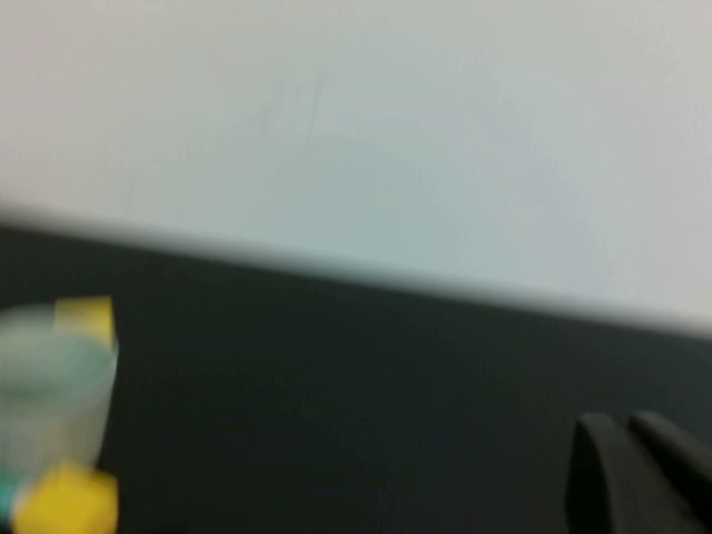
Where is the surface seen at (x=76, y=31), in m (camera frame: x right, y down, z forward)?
(-0.203, -0.183, 0.508)

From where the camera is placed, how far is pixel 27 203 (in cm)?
55.7

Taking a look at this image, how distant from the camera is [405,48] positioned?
51.2 cm

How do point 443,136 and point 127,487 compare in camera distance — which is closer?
point 127,487

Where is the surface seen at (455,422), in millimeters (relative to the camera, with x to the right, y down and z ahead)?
(74, 100, 458)

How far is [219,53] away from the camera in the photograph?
515 mm

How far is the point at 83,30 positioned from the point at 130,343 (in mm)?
243

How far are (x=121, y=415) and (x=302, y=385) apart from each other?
116 mm

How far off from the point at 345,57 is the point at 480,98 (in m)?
0.111

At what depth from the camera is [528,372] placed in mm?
524

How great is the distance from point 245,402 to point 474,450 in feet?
0.499

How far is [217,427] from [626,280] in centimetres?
41.2

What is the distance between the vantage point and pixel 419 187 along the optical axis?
0.573m

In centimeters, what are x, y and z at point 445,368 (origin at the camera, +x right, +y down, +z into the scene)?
(7.4, 7.0, 50.2)

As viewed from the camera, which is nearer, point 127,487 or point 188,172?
point 127,487

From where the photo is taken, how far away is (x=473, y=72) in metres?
0.522

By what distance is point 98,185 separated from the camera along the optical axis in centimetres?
57.4

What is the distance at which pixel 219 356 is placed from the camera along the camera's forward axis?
455 millimetres

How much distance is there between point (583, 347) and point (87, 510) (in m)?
0.410

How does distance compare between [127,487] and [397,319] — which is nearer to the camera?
[127,487]

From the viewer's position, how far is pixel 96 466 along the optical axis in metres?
0.367
